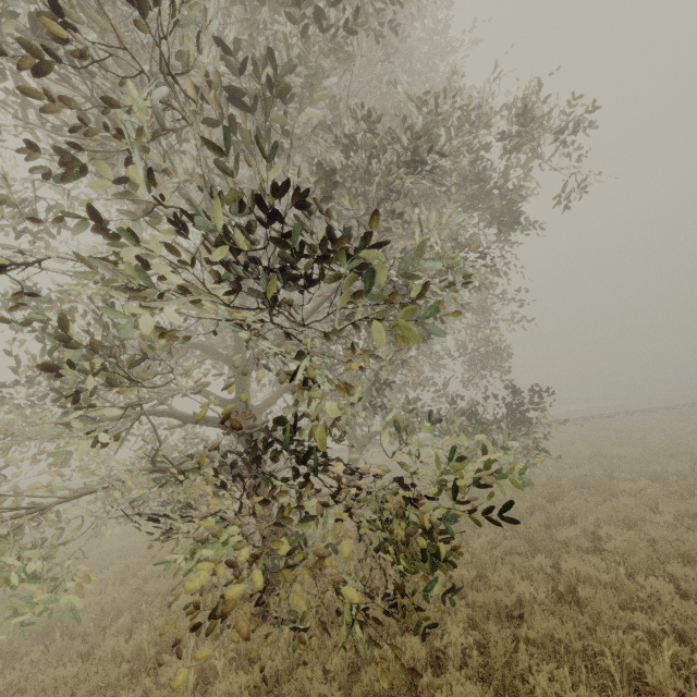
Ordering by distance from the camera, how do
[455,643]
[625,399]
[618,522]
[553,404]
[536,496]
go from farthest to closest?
[553,404], [625,399], [536,496], [618,522], [455,643]

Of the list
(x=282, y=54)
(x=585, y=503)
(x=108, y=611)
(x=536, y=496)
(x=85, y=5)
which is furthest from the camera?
(x=536, y=496)

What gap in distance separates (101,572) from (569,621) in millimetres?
11365

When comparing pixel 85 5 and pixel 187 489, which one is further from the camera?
pixel 85 5

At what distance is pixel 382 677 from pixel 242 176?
931 centimetres

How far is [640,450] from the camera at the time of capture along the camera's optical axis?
1631cm

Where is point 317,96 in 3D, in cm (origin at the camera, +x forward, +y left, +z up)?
(361, 32, 261)

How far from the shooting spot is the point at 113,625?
659cm

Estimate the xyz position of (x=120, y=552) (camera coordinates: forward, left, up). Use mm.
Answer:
(10875, 7120, -6372)

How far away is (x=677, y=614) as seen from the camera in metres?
5.07

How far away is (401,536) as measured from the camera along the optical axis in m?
3.32

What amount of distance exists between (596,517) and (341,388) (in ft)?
31.2

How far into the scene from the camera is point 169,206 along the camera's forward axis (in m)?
2.90

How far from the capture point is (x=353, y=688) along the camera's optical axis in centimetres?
451

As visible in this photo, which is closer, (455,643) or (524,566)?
(455,643)

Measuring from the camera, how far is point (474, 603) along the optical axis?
6266 millimetres

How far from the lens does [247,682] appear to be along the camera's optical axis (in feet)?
16.2

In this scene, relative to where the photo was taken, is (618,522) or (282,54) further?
(618,522)

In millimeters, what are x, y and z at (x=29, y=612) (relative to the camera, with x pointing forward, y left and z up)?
(3211, 2935, -2433)

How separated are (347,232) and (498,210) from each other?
19.3 ft

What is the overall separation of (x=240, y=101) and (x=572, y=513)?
39.6ft

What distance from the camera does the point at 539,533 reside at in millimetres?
8312

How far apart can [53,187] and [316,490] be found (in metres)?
4.81
